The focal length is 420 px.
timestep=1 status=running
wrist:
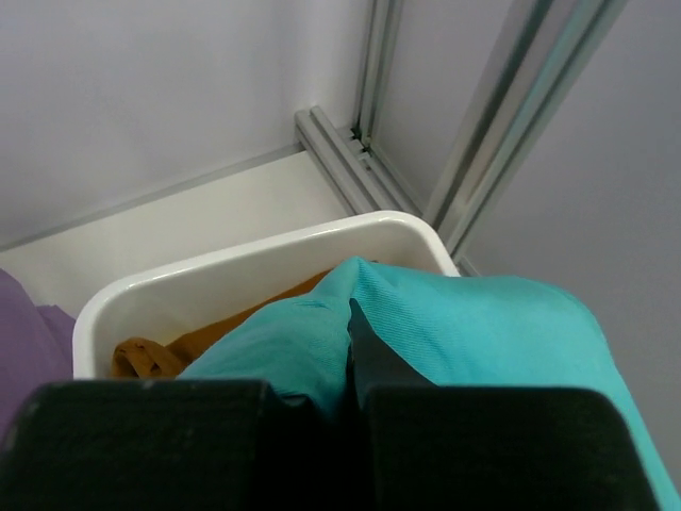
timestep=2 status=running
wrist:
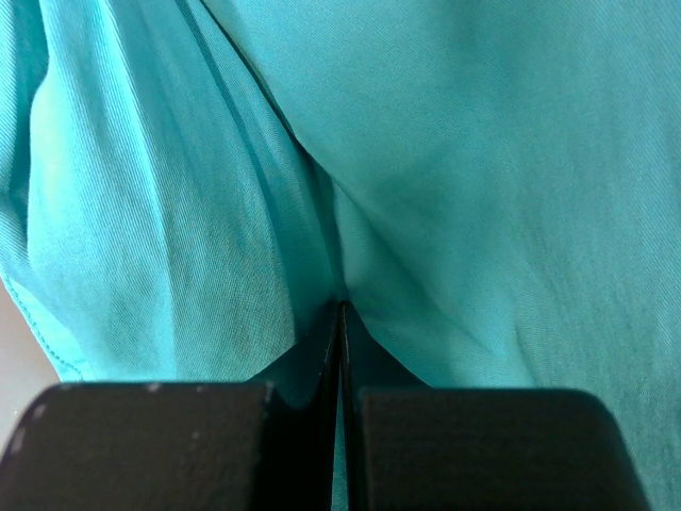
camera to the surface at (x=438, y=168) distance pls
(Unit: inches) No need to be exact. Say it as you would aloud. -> four inches
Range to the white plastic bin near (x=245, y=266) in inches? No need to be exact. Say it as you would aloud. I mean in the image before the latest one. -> thirteen inches
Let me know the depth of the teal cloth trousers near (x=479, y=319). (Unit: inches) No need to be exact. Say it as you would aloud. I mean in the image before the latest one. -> six inches
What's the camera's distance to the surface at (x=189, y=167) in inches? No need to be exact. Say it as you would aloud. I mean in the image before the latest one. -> twenty-two inches
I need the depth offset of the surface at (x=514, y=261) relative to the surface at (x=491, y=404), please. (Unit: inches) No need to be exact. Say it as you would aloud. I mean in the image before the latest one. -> eighteen inches
